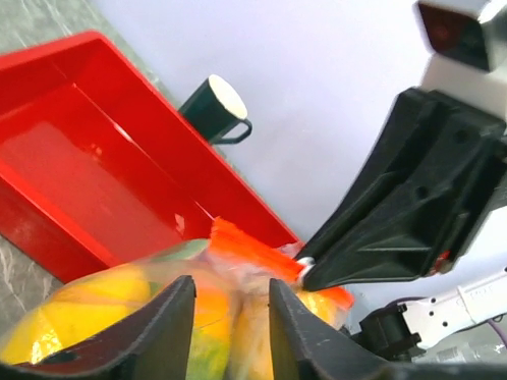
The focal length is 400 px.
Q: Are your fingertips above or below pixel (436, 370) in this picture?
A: Above
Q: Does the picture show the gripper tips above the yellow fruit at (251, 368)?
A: Yes
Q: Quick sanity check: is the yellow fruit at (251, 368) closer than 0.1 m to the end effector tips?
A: Yes
